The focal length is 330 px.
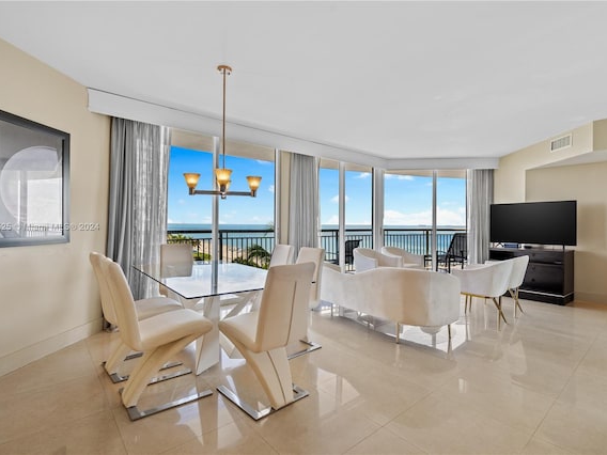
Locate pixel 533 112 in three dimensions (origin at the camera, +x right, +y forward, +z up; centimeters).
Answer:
(287, 407, 143)

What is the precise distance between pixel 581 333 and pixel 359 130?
377 cm

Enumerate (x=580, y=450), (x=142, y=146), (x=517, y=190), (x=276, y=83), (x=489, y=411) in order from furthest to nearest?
(x=517, y=190) → (x=142, y=146) → (x=276, y=83) → (x=489, y=411) → (x=580, y=450)

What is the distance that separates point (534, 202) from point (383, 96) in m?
3.79

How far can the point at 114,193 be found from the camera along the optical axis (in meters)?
3.70

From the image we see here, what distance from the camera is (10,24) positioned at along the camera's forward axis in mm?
2364

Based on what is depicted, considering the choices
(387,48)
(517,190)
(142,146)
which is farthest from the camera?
(517,190)

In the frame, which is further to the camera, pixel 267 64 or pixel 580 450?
pixel 267 64

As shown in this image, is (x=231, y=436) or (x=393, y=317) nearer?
(x=231, y=436)

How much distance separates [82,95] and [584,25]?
14.4 ft

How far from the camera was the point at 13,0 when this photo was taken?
2106mm

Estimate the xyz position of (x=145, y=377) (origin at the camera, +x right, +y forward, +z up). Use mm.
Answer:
(-1033, 2146, -984)

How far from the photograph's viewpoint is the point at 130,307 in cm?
199

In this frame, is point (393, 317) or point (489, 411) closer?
point (489, 411)

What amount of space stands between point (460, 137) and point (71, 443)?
226 inches

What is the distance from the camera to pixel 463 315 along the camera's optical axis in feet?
14.7

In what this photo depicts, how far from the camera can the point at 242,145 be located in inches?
200

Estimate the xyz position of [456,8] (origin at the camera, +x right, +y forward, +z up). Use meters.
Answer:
(0.98, 2.09, 1.41)

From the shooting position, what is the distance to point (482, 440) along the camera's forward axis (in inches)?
73.9

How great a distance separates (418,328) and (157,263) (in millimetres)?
3203

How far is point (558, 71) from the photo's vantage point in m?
2.97

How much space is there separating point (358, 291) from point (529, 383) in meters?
1.70

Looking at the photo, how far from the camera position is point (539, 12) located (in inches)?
84.4
